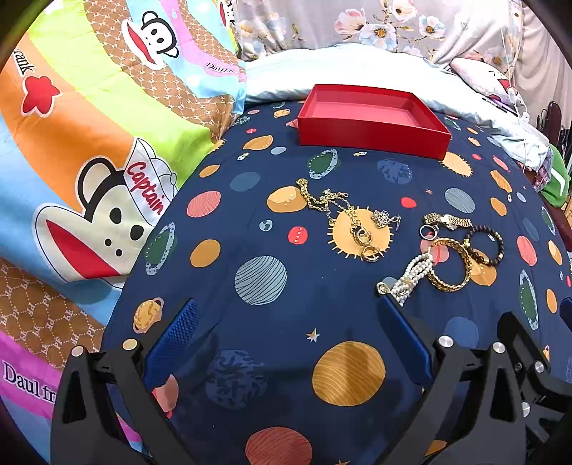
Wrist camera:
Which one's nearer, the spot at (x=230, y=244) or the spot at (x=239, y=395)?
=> It looks like the spot at (x=239, y=395) is nearer.
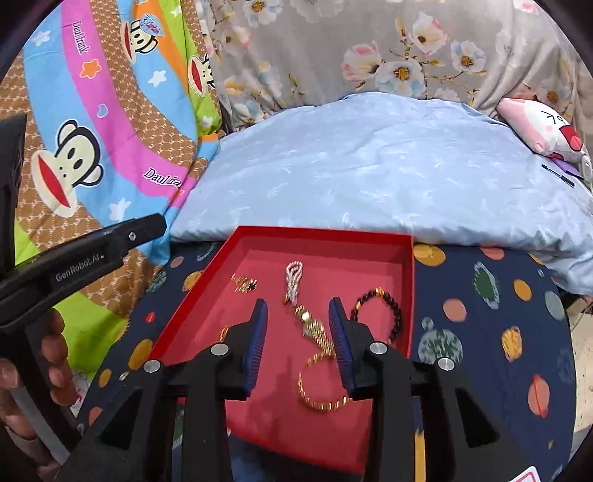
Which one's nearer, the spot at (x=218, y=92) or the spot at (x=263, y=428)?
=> It looks like the spot at (x=263, y=428) is nearer.
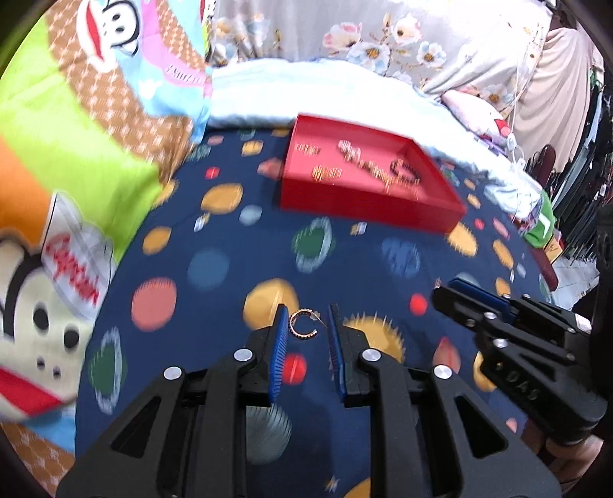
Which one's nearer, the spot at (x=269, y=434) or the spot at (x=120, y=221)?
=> It looks like the spot at (x=269, y=434) is nearer.
